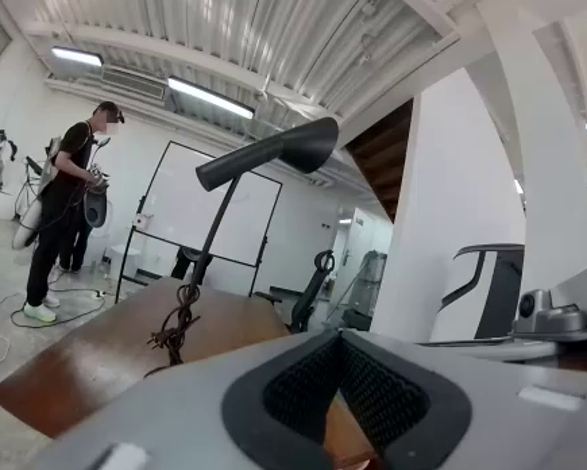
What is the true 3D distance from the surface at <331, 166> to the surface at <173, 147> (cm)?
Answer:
about 246.6 cm
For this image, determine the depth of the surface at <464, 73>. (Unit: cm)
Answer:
about 170.0 cm
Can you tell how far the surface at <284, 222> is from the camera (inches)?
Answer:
about 151.1 in
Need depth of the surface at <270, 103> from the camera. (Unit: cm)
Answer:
about 259.5 cm
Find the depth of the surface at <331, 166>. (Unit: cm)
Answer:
about 343.6 cm
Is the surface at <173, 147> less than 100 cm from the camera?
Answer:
no
